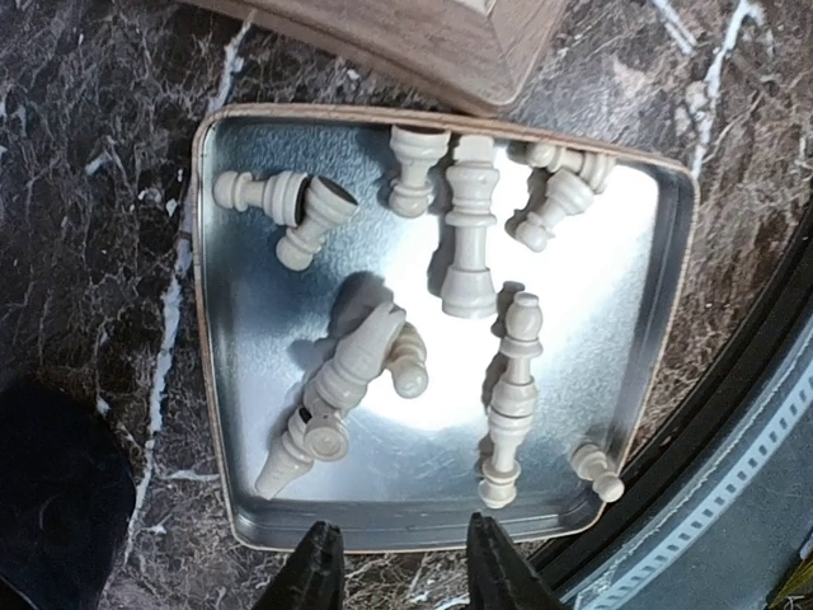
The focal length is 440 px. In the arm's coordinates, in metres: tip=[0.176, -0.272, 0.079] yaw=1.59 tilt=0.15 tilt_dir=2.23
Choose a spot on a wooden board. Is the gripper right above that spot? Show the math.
Wooden board: at (473, 57)
Going straight down, the gripper lands at: (381, 398)
Gap right in the image ≈ 0.024 m
Gap up in the image ≈ 0.109 m
Image right, in the arm's axes = (cos(yaw), sin(yaw)) = (cos(1.59), sin(1.59)) = (-0.019, 1.000)
Image up, in the arm's axes = (-sin(yaw), cos(yaw)) = (-1.000, -0.019)
Move = gap right × image right + gap up × image up = 0.024 × (-0.019, 1.000) + 0.109 × (-1.000, -0.019) = (-0.109, 0.022) m
New position = tip + move = (0.176, -0.272) + (-0.109, 0.022) = (0.067, -0.250) m
Length of the move = √((-0.109)² + 0.022²) = 0.111 m
Lined up (within 0.02 m)? 0.111 ≥ 0.02, so no
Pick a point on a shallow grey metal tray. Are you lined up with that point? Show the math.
Shallow grey metal tray: at (605, 280)
Going straight down, the gripper lands at: (381, 398)
Gap right in the image ≈ 0.083 m
Gap up in the image ≈ 0.040 m
Image right, in the arm's axes = (cos(yaw), sin(yaw)) = (cos(1.59), sin(1.59)) = (-0.019, 1.000)
Image up, in the arm's axes = (-sin(yaw), cos(yaw)) = (-1.000, -0.019)
Move = gap right × image right + gap up × image up = 0.083 × (-0.019, 1.000) + 0.040 × (-1.000, -0.019) = (-0.042, 0.082) m
New position = tip + move = (0.176, -0.272) + (-0.042, 0.082) = (0.134, -0.190) m
Length of the move = √((-0.042)² + 0.082²) = 0.092 m
Lined up (within 0.02 m)? 0.092 ≥ 0.02, so no
